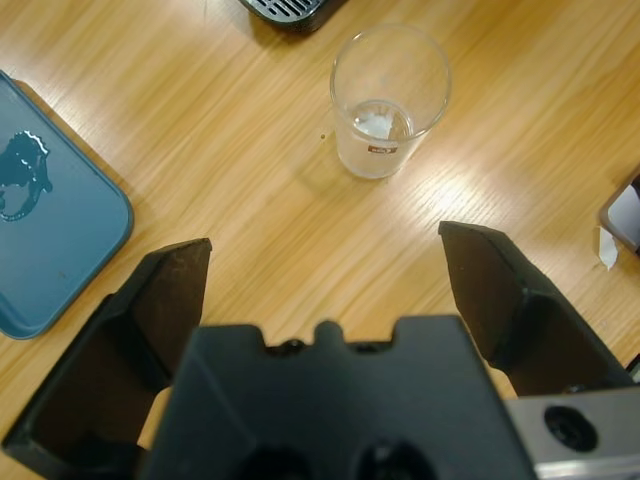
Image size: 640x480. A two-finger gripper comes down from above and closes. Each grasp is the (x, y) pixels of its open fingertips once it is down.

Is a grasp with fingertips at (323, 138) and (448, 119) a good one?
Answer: Yes

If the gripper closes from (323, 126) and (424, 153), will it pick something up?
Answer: Yes

